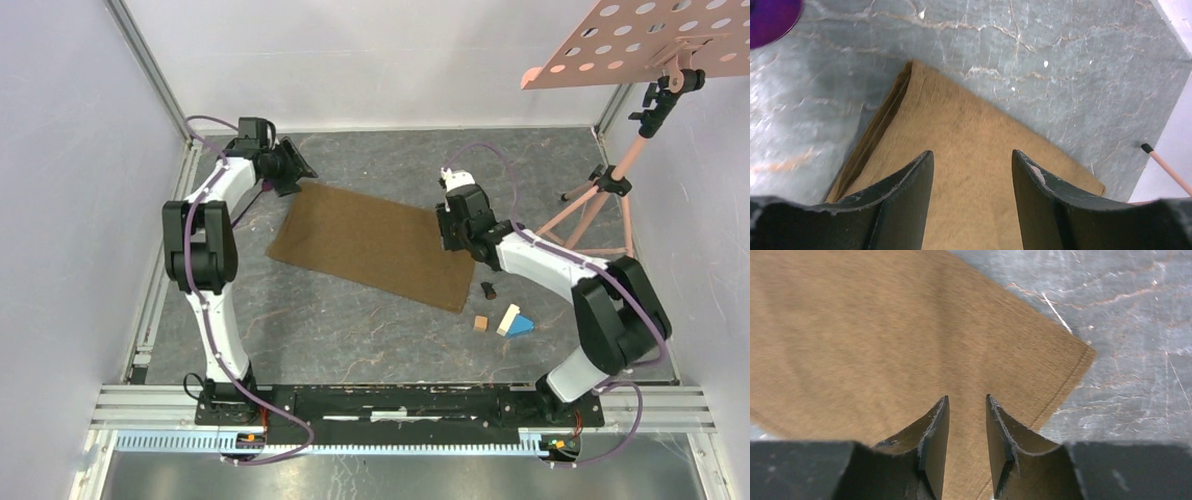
State whether the purple spoon bowl at x=768, y=18 appears left or right of the gripper.
left
Along the approach axis only, how far from the fingertips to the purple spoon bowl at x=768, y=18, in centimeters? Just the number.
3.6
